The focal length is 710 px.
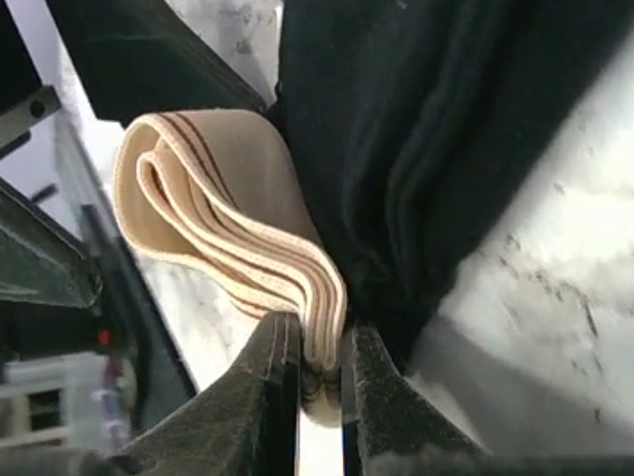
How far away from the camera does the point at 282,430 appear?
0.348ft

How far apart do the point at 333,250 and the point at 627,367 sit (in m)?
0.07

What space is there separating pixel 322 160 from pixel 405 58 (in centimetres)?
3.6

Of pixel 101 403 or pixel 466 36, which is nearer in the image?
pixel 466 36

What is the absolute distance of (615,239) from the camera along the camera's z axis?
0.334ft

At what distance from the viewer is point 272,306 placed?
0.469 ft

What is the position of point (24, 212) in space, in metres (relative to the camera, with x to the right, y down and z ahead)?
(-0.065, -0.006, 0.161)

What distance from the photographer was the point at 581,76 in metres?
0.10

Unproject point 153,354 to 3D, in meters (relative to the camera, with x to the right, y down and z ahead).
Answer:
(-0.090, 0.064, 0.394)

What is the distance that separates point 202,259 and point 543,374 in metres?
0.07

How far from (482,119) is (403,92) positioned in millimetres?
15

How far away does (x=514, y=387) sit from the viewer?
125mm

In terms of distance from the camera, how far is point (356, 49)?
0.14 meters

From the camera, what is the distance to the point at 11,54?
0.24 m

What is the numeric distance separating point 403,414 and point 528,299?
0.04 m

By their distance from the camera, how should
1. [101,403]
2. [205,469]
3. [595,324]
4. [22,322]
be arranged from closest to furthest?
[205,469] < [595,324] < [22,322] < [101,403]

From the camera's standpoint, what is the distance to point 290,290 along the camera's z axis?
5.42 inches

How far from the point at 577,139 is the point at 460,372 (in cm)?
5.5

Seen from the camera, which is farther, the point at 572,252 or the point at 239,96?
the point at 239,96

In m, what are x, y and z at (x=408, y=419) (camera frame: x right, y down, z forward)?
(0.011, 0.023, 0.087)

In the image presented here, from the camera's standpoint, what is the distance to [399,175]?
0.13 metres

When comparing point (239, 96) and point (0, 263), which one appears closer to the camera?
point (0, 263)

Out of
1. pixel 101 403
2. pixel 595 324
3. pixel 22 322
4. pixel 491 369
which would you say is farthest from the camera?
pixel 101 403
